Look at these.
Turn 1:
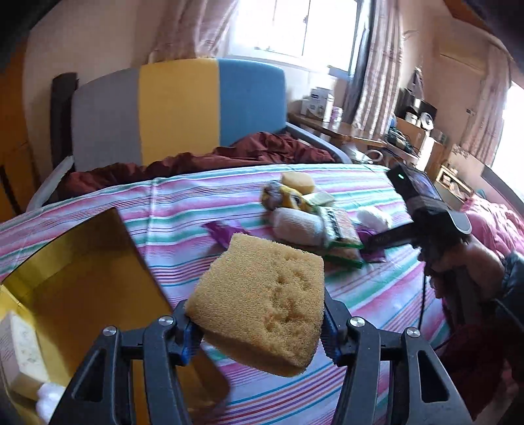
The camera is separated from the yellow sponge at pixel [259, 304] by 8.4cm.
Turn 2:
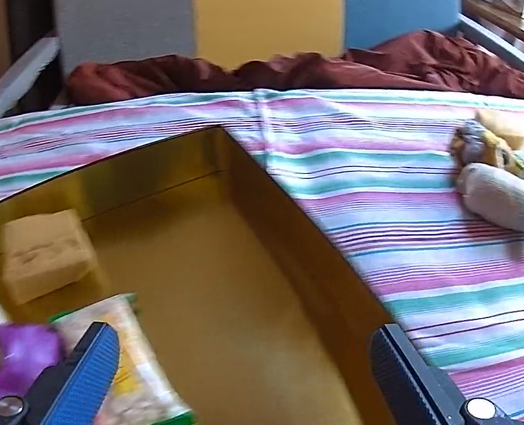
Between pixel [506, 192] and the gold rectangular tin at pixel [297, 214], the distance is 19.6cm.
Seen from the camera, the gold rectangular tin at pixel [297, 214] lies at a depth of 25.2cm.
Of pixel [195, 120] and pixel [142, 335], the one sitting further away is pixel [195, 120].
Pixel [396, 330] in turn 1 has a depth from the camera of 19.0cm.
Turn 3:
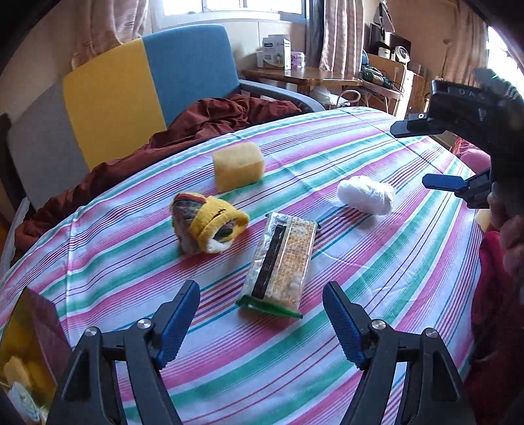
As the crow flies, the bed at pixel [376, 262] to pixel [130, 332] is 21.2cm.
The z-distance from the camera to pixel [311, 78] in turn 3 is 68.7cm.
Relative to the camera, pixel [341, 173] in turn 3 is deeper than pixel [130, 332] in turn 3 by 21.4cm.
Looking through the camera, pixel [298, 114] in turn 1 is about 124.1cm away.
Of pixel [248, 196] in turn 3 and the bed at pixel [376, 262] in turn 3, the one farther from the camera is pixel [248, 196] in turn 3.
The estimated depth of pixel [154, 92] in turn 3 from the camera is 56.4cm.
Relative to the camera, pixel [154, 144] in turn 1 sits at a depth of 75.3cm.
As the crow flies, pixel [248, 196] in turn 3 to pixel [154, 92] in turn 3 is 70.0cm.
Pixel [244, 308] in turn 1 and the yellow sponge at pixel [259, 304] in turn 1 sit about 0.7cm from each other.
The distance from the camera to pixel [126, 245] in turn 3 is 20.3cm.
